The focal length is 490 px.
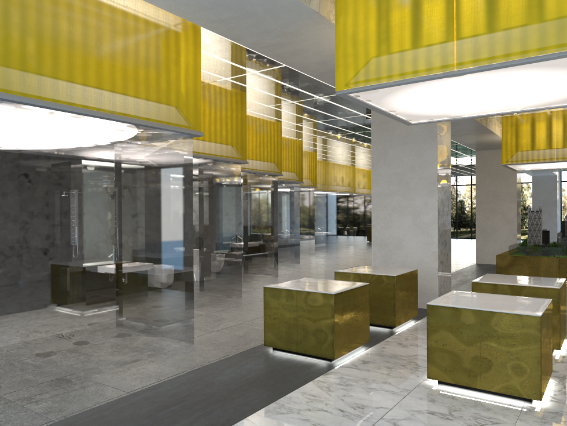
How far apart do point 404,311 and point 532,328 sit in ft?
14.4

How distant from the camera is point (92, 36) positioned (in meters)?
6.83

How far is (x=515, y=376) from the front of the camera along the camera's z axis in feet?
23.1

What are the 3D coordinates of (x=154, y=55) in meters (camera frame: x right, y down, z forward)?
(-2.10, -2.62, 7.99)

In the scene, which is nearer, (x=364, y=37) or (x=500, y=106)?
(x=364, y=37)

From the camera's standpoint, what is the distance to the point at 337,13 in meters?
7.51

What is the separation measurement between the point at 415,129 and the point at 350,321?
264 inches

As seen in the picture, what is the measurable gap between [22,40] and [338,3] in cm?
446

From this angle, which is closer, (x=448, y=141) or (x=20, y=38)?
(x=20, y=38)

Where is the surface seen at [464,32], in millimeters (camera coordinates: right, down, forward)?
(2150, -2199, 6737)

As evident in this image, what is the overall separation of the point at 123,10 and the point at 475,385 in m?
7.32

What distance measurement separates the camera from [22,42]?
581cm

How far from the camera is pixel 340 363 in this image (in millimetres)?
8347

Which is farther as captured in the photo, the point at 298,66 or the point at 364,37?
the point at 298,66

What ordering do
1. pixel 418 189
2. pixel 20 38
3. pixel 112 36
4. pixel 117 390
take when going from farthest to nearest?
pixel 418 189, pixel 112 36, pixel 117 390, pixel 20 38

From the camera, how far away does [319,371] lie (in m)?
7.85

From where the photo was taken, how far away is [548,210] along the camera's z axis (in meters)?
45.5

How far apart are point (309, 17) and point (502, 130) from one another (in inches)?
571

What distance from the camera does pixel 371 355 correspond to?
8.93 meters

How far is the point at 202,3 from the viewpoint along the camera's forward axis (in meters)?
6.88

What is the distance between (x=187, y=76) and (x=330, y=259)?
1963cm

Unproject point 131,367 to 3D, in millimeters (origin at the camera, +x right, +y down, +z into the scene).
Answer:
(-2359, 2427, 7429)

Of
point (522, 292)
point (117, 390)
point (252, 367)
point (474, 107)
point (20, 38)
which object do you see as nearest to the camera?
point (20, 38)
